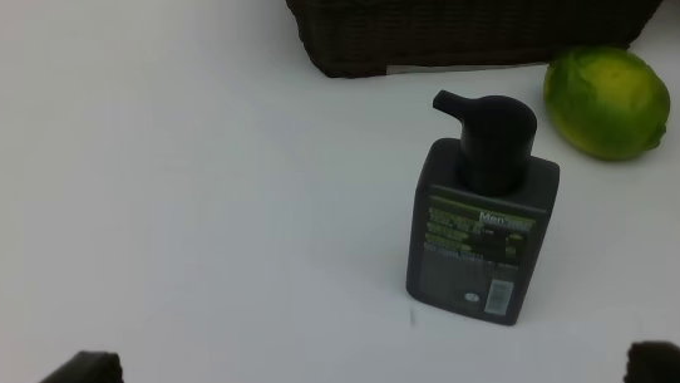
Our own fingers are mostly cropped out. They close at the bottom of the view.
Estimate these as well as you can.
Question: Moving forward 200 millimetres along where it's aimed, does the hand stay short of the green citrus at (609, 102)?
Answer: Yes

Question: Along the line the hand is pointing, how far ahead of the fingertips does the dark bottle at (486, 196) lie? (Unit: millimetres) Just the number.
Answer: 215

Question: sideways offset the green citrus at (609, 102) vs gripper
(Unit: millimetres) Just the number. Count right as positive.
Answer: 153

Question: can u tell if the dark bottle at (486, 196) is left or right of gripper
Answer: right

